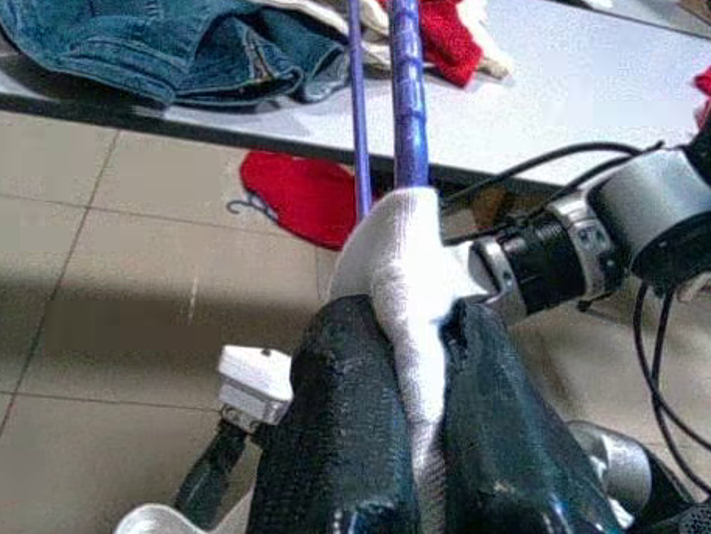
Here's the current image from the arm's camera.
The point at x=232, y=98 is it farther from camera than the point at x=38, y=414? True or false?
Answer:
false
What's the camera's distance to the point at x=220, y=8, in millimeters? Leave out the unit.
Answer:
516
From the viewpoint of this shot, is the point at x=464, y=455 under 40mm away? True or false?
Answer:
false
